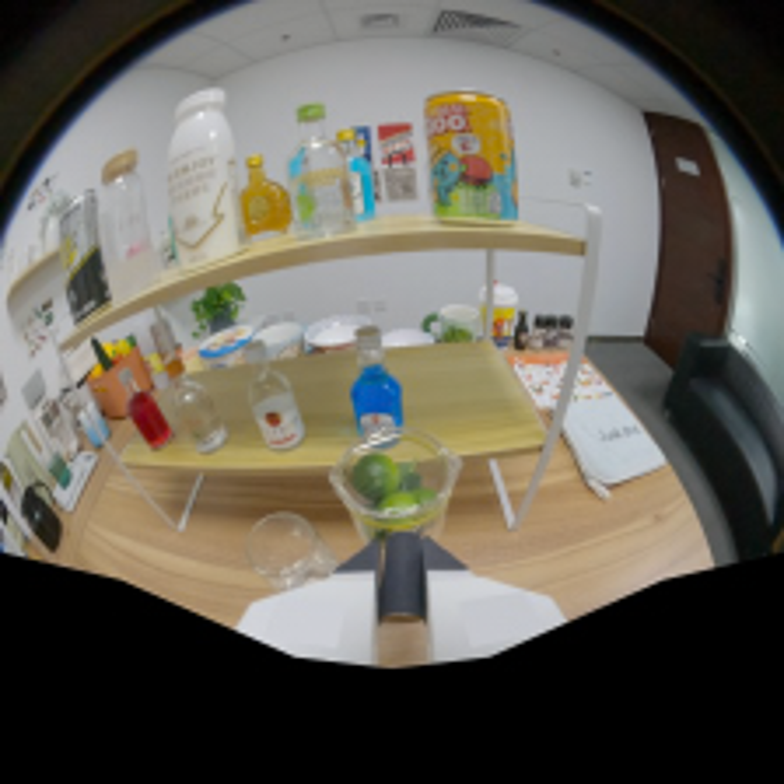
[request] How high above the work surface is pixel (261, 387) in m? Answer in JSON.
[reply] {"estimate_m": 0.226}
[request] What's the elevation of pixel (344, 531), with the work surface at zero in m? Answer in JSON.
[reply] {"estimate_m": 0.000}
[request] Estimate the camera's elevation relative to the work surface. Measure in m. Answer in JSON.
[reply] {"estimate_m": 0.347}
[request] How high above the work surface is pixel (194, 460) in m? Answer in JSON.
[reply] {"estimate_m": 0.159}
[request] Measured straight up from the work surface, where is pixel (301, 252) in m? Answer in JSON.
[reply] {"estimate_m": 0.325}
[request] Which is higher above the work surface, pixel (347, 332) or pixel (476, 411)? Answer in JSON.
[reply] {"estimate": "pixel (476, 411)"}
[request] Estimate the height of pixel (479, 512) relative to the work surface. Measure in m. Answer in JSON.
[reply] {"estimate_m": 0.000}
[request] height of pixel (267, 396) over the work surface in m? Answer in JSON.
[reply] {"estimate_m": 0.219}
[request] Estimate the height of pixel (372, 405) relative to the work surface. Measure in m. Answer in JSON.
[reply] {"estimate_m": 0.206}
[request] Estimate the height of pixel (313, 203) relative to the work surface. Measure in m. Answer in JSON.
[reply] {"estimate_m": 0.351}
